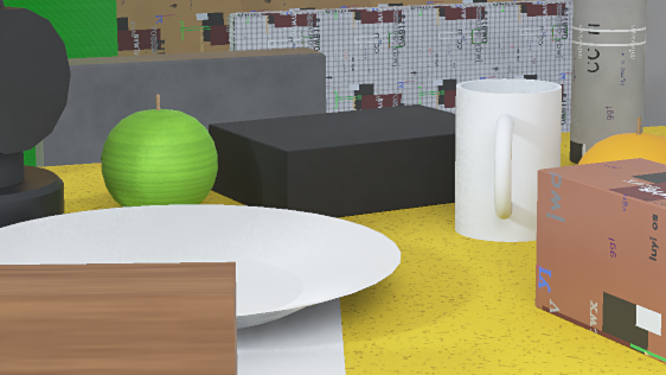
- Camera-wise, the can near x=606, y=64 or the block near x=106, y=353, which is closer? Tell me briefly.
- The block, by the look of it.
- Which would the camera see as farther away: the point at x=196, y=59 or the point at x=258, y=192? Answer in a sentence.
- It would be the point at x=196, y=59.
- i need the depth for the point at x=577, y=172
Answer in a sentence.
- I'd estimate 833 mm.
